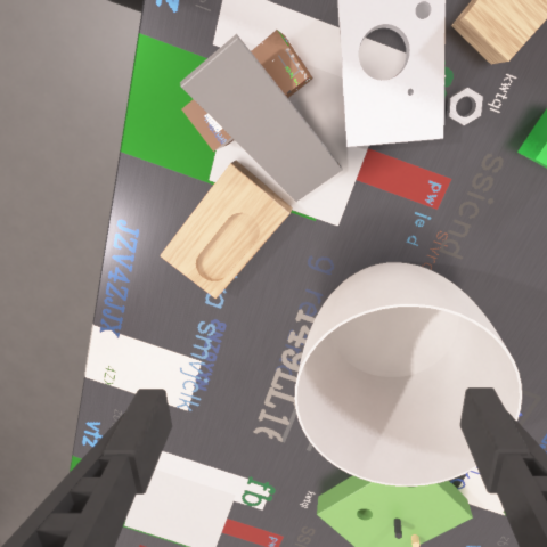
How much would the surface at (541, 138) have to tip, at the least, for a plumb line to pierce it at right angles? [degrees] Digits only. 89
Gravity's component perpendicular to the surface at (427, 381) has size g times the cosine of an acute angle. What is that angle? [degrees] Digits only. 72
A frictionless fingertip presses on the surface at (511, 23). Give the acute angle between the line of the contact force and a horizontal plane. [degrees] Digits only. 90
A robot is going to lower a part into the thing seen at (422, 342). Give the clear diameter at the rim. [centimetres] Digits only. 12.8
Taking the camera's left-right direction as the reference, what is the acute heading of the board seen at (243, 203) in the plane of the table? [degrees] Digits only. 52
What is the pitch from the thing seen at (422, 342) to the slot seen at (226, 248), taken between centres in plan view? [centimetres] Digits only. 14.0
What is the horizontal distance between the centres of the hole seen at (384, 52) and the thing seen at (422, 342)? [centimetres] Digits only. 19.2
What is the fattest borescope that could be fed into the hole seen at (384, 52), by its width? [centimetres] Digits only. 3.0
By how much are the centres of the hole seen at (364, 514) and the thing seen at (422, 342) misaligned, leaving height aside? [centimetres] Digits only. 19.1
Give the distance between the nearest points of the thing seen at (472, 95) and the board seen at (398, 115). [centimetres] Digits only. 0.5
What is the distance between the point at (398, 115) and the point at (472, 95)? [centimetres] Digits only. 4.8
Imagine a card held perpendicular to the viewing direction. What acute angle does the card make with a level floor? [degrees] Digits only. 25
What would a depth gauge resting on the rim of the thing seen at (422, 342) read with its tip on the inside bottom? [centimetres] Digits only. 9.7
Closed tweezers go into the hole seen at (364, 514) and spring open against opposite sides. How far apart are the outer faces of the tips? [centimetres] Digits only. 1.5
